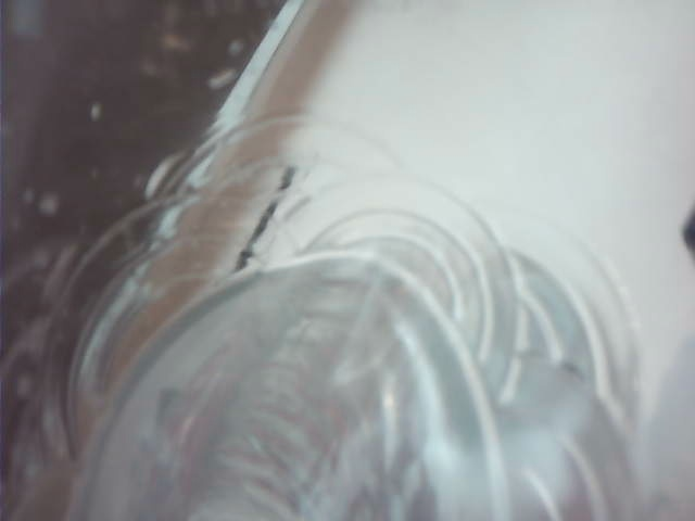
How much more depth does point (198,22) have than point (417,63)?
I'd say 94 millimeters.

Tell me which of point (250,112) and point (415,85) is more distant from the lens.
Point (250,112) is farther.

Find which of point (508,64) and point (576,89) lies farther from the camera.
Point (508,64) sits farther back.

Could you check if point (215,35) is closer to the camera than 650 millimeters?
yes

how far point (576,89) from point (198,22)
Estimated: 334 millimeters.

